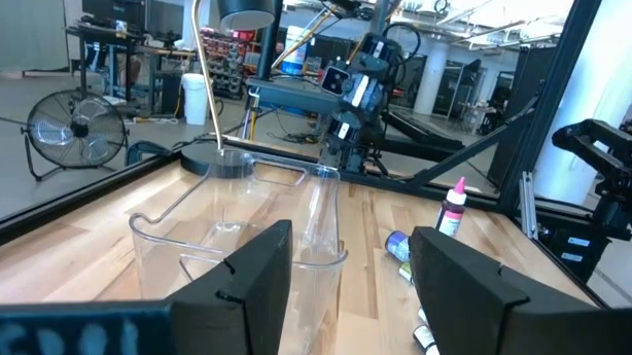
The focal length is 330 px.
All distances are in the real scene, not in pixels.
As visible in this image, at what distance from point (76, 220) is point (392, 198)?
505mm

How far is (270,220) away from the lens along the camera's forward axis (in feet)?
1.570

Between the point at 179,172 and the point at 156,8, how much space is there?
349.0cm

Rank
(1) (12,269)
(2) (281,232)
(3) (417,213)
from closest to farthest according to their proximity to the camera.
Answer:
(2) (281,232) < (1) (12,269) < (3) (417,213)

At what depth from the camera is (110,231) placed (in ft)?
1.304

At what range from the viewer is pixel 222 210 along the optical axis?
0.478 meters

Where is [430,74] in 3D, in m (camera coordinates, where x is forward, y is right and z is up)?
(3.531, 1.229, 1.101)

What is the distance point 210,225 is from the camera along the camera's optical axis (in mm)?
440

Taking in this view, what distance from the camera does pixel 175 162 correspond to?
0.650 meters

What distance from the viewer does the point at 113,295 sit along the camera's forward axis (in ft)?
0.998

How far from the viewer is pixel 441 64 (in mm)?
3482

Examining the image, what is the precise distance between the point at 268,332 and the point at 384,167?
2.456 feet

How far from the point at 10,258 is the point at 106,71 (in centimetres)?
353.1

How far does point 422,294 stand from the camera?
3.70 inches

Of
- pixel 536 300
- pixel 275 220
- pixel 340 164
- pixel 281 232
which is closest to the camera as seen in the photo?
pixel 536 300

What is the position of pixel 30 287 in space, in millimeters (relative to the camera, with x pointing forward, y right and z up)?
(299, -254, -98)

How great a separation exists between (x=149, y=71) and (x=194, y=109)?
1.827ft

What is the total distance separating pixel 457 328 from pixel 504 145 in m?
0.876

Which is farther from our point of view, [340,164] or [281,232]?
[340,164]

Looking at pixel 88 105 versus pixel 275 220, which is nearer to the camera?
pixel 275 220

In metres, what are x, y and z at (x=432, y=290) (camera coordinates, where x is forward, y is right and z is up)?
(0.088, 0.031, -0.030)

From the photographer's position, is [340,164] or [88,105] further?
[88,105]

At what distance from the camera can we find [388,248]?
1.498 ft
